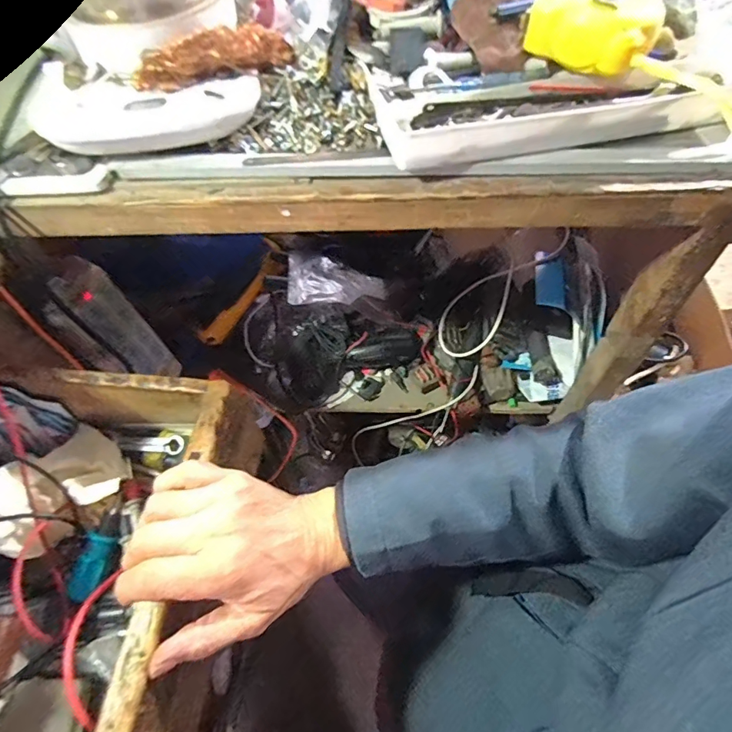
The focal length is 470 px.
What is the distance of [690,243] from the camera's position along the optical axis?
14.47 inches

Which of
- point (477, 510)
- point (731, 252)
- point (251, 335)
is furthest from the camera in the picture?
point (731, 252)

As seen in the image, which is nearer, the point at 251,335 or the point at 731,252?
the point at 251,335

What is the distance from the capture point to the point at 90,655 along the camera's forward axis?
1.151 ft

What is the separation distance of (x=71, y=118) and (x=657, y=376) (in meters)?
0.90

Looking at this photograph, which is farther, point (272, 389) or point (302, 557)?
point (272, 389)

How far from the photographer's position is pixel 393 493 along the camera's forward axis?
1.132ft

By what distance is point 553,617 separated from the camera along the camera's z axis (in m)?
0.36

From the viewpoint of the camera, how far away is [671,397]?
0.32 meters

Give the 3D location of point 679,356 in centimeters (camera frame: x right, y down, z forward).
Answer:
(55.4, -1.7, 82.9)

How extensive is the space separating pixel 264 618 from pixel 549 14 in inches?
17.98

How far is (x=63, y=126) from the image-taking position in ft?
1.10

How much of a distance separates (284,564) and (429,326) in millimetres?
457

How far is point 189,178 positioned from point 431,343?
433 mm

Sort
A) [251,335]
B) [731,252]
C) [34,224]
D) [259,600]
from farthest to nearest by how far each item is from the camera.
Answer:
[731,252], [251,335], [34,224], [259,600]

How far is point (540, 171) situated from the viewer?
0.34 m

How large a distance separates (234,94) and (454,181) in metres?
0.18

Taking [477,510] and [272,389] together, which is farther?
[272,389]

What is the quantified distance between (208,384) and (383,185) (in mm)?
200

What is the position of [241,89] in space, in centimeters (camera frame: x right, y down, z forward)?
(-9.5, -20.9, 35.5)

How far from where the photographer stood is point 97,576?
0.37 meters

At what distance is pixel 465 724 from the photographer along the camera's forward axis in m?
0.39

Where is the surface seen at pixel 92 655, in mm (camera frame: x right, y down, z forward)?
(-205, 217, 351)
